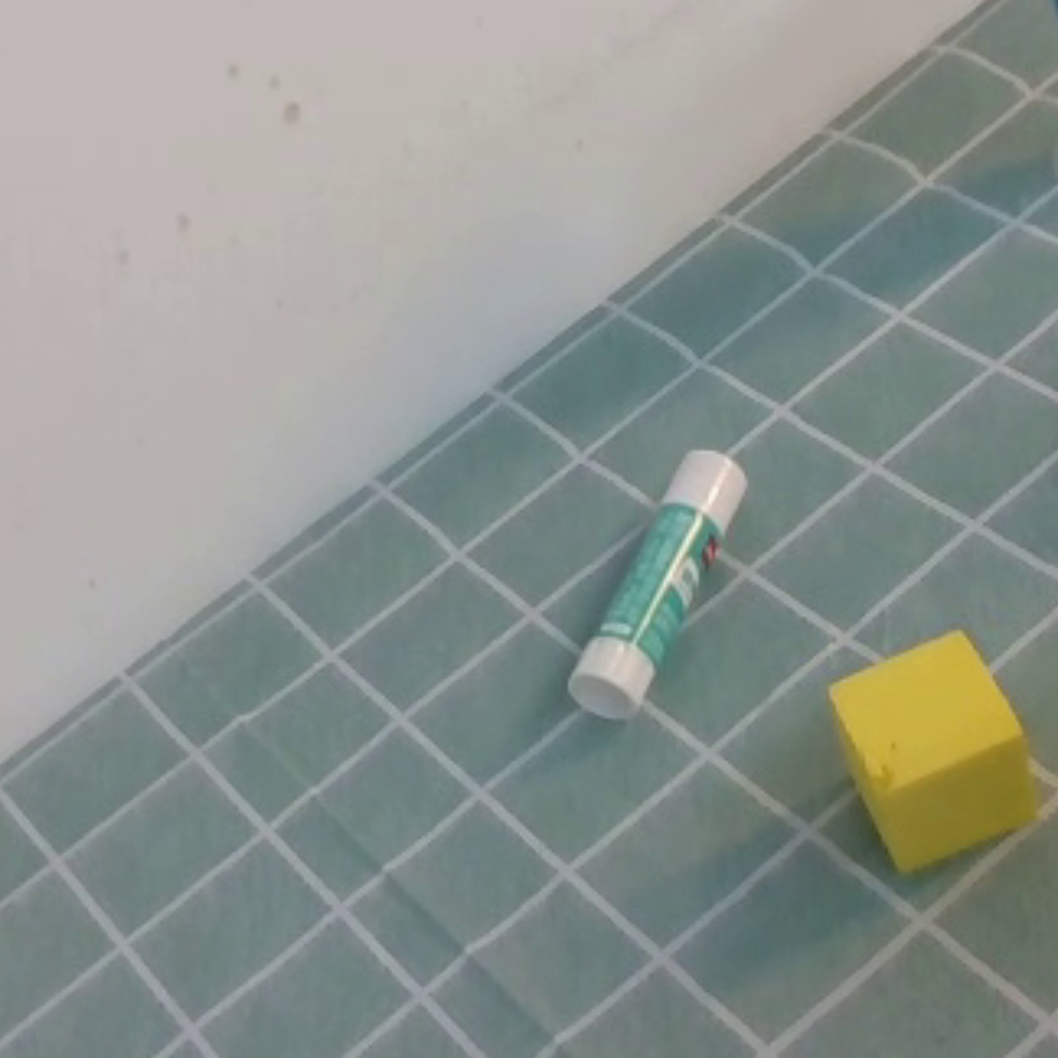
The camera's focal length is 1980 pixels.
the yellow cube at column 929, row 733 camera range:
0.443 metres
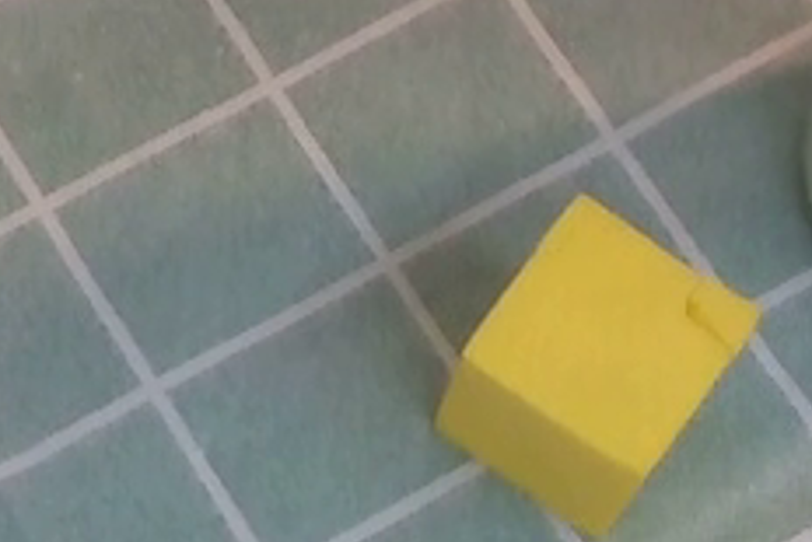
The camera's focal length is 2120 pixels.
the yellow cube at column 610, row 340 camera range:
0.334 metres
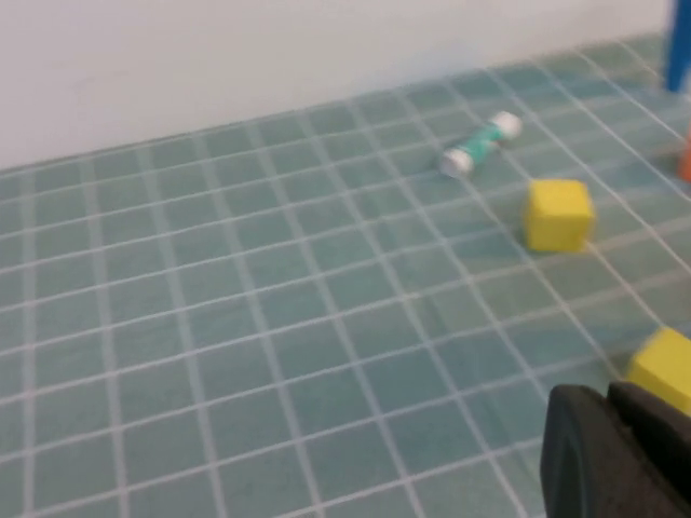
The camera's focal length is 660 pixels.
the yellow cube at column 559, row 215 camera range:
0.436 metres
